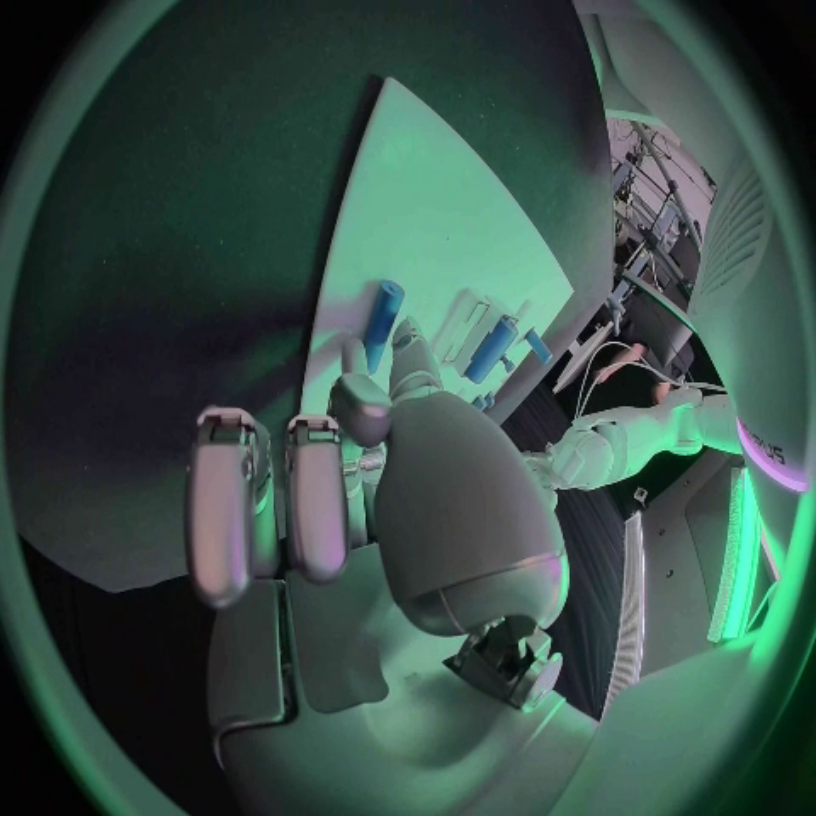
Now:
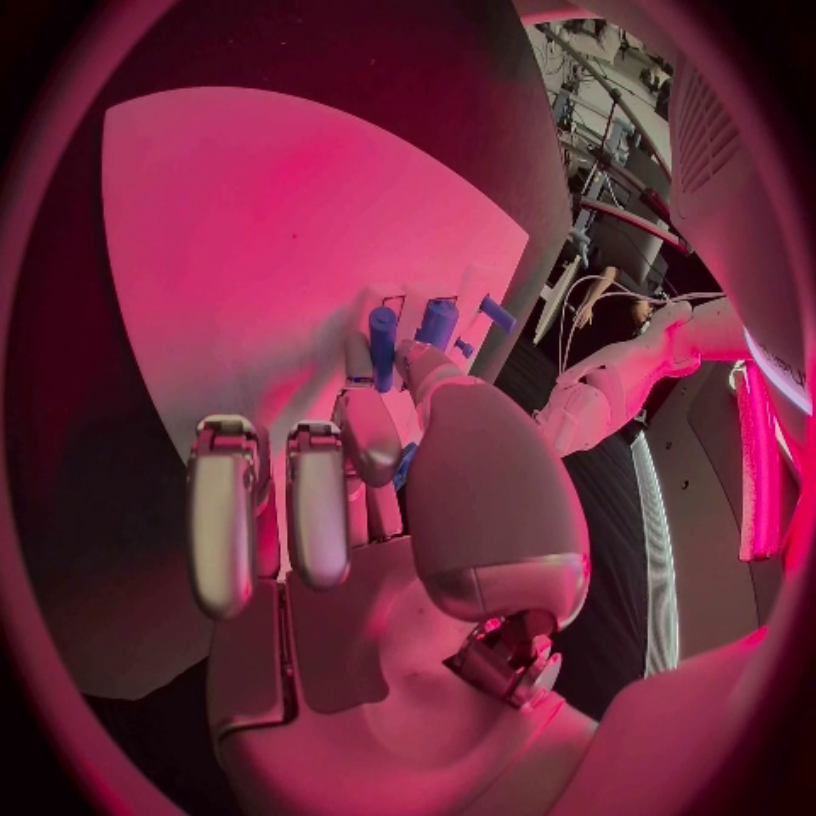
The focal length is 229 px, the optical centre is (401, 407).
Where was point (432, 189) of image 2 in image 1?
[522, 237]
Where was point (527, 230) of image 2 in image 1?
[573, 284]
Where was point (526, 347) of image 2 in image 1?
[544, 394]
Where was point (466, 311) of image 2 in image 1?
[515, 334]
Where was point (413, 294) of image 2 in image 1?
[494, 305]
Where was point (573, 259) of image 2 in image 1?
[606, 323]
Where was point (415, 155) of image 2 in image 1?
[520, 212]
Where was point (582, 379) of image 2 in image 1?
[594, 428]
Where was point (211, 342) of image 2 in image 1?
[376, 273]
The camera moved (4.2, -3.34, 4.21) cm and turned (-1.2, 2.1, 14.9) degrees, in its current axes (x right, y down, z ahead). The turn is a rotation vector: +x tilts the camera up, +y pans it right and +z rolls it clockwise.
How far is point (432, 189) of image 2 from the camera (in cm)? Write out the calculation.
Same point in image 1: (522, 237)
Lens distortion: too large to triangulate
Estimated depth ≈ 10.8 cm
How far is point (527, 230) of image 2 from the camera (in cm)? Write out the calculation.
Same point in image 1: (573, 284)
Lens distortion: too large to triangulate
Estimated depth ≈ 24.7 cm
